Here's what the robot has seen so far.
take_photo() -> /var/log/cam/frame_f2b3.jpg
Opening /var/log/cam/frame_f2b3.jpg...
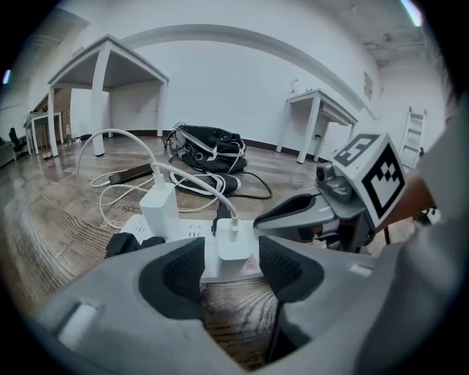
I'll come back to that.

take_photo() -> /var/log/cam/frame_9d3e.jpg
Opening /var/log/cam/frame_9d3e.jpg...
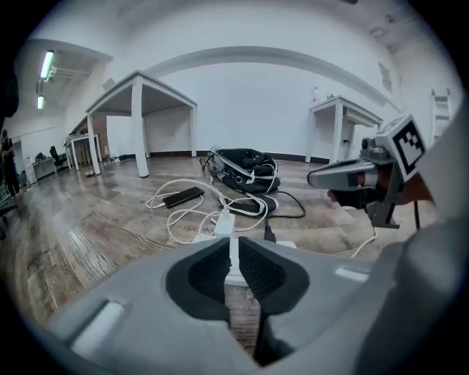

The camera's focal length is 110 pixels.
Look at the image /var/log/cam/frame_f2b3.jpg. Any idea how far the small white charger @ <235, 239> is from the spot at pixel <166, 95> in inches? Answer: About 67.1 inches.
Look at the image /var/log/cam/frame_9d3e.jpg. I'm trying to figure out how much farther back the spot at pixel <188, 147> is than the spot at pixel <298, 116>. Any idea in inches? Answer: About 13.2 inches.
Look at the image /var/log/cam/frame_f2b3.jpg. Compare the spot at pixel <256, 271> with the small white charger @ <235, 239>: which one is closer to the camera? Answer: The small white charger @ <235, 239>.
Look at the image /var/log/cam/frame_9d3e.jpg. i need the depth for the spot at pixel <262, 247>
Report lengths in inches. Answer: About 3.3 inches.
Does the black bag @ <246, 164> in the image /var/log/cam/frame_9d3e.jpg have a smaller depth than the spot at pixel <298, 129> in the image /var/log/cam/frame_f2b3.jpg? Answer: Yes.
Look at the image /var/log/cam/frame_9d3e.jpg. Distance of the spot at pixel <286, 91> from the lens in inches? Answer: About 42.8 inches.
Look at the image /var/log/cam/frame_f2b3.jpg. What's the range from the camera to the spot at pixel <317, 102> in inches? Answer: About 29.4 inches.
